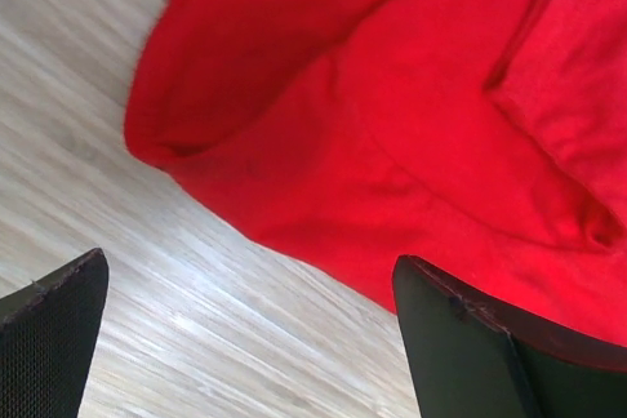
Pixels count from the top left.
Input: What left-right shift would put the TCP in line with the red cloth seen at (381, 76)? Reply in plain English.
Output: With respect to the gripper tips, the lateral displacement of the red cloth seen at (381, 76) is 1.9 in right.
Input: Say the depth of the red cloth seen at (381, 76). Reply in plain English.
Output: By my estimate, the red cloth seen at (381, 76) is 7.6 in from the camera.
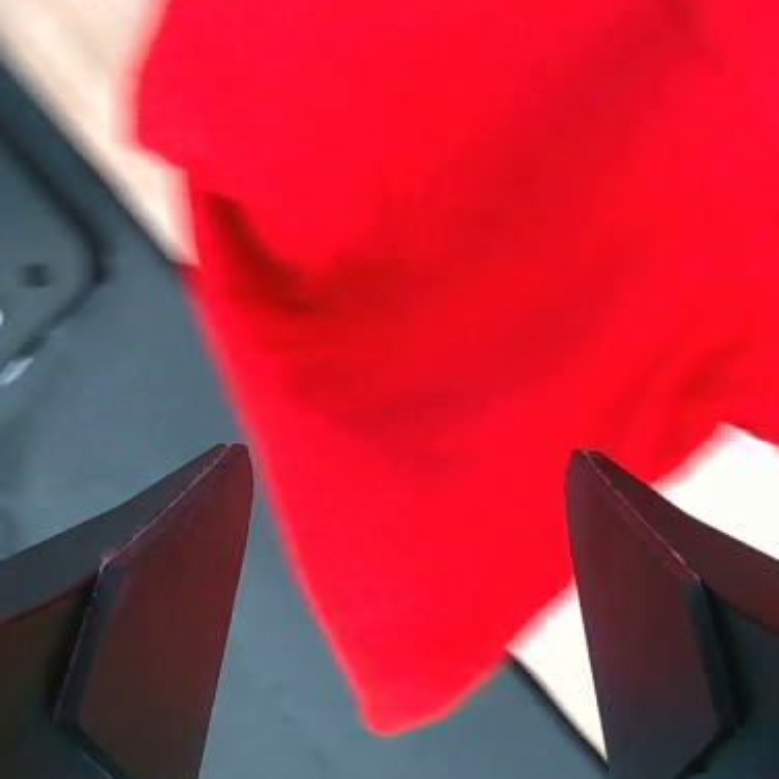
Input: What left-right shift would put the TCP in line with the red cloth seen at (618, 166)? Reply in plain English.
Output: With respect to the gripper tips, the lateral displacement of the red cloth seen at (618, 166) is 1.8 in right.
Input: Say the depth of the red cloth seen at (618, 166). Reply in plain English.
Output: By my estimate, the red cloth seen at (618, 166) is 7.0 in from the camera.
